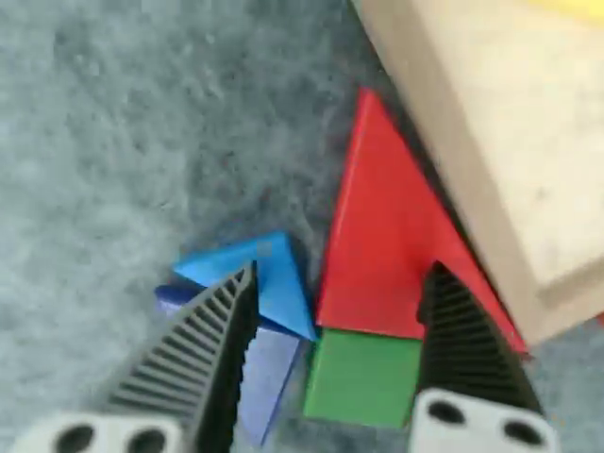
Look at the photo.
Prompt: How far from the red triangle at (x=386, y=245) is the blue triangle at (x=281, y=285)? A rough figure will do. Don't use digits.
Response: Three centimetres

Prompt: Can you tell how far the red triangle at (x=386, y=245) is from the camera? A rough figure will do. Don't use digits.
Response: Twelve centimetres

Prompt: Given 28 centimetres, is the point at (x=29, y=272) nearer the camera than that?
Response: Yes

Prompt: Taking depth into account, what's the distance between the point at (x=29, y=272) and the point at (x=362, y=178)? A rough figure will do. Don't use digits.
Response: Eleven centimetres

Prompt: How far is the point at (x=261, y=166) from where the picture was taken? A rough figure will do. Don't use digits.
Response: Twelve centimetres

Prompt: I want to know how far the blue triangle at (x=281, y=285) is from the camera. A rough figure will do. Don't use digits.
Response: Thirteen centimetres

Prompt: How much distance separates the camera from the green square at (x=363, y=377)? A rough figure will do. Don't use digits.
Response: Fourteen centimetres

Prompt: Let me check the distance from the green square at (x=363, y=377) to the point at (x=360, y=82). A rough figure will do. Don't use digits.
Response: Nine centimetres

